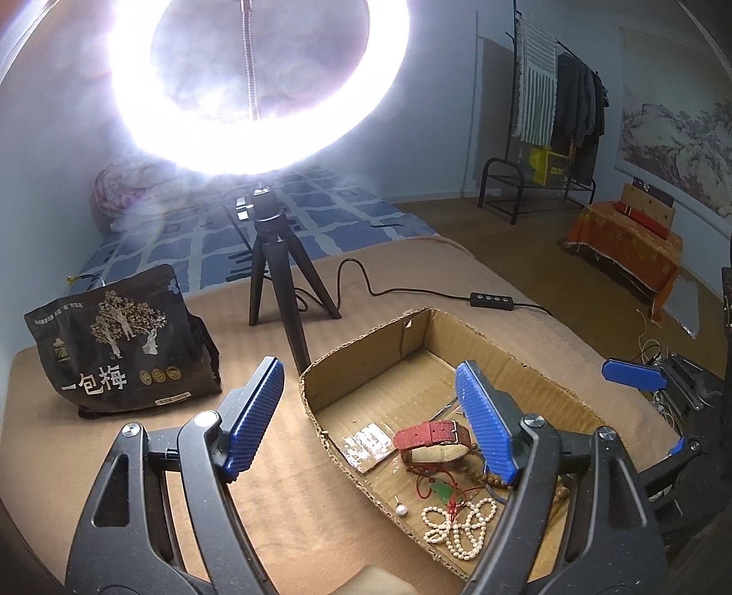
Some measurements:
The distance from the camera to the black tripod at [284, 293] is 27 cm.
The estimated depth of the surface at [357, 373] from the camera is 27 cm.
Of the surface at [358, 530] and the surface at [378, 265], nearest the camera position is the surface at [358, 530].
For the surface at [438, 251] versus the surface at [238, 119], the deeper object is the surface at [438, 251].
